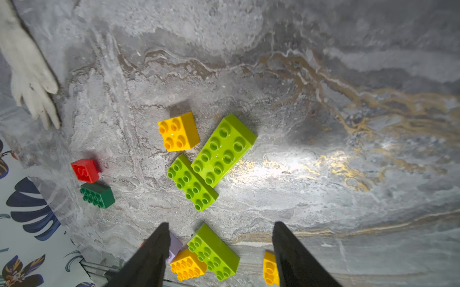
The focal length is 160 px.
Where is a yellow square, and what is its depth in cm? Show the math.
Pixel: (178, 131)
Edges: (163, 138), (196, 128)
Size in pixels = √((196 − 163)² + (138 − 128)²) = 34 px
Actual size ≈ 3.7 cm
Depth = focal length × actual size ÷ size in pixels = 160 × 3.7 ÷ 34 = 17.4 cm
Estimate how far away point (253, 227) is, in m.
0.185
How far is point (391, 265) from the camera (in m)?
0.135
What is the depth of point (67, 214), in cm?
45.5
